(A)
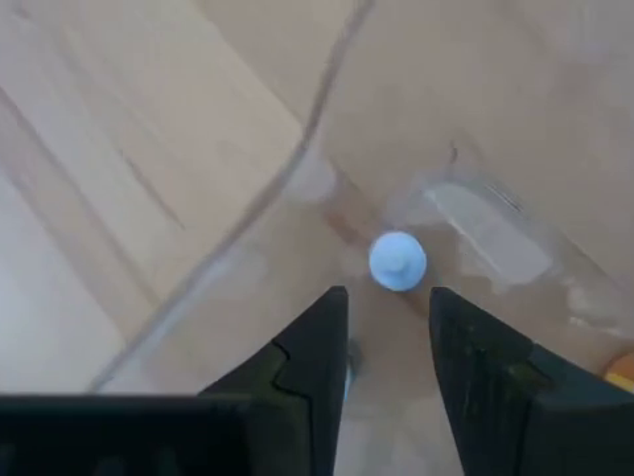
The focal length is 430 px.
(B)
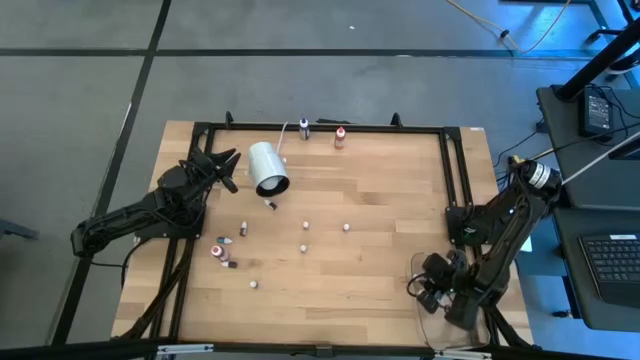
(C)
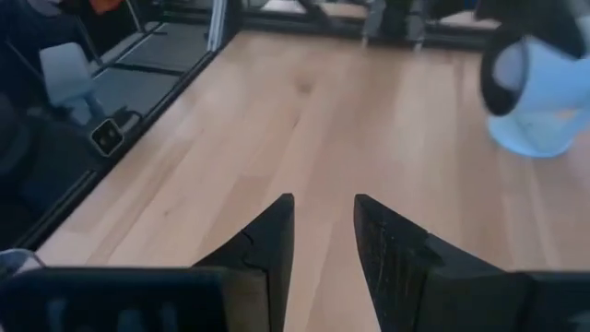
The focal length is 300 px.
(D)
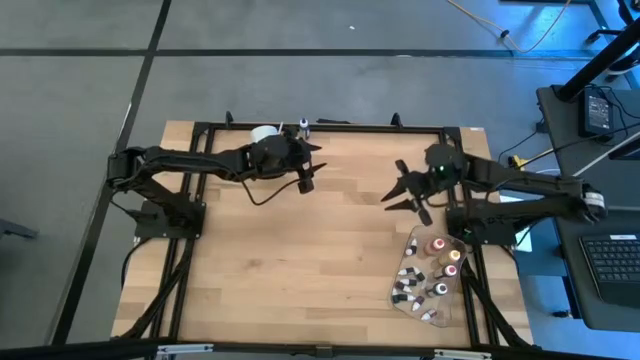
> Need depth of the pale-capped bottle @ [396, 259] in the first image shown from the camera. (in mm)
160
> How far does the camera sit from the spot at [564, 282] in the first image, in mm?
151
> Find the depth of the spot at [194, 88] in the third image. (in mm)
555
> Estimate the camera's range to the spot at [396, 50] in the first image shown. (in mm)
170
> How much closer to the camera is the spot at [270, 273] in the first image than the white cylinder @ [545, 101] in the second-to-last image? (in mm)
159
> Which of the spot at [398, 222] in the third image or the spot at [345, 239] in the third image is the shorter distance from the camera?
spot at [398, 222] in the third image
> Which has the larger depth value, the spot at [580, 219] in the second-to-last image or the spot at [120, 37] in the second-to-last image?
spot at [120, 37] in the second-to-last image
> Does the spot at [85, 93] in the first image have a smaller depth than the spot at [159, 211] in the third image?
Yes.
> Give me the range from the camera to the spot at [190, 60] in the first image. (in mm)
191
